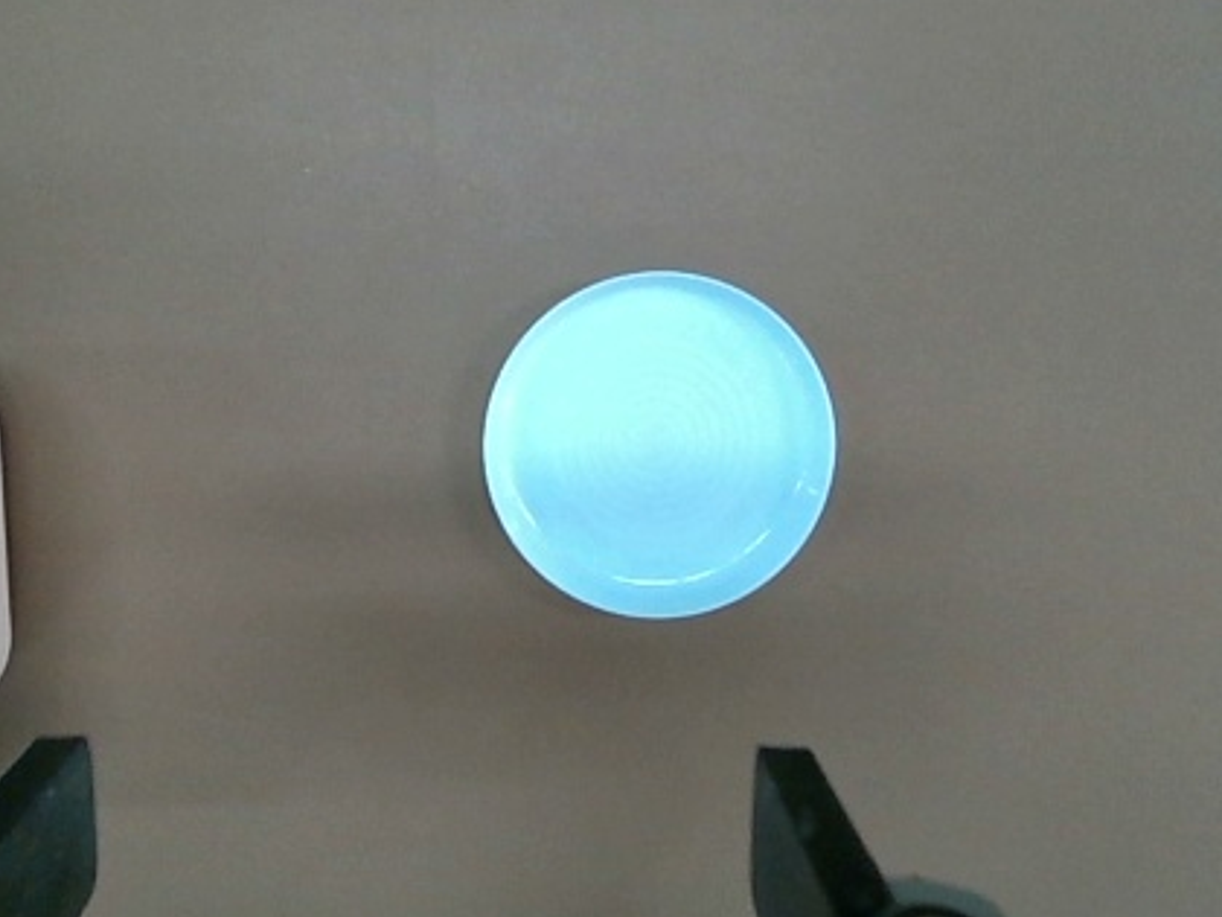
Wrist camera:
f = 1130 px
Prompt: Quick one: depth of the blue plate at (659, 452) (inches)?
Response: Approximately 23.8 inches.

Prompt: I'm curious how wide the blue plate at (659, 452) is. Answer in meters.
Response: Approximately 0.183 meters.

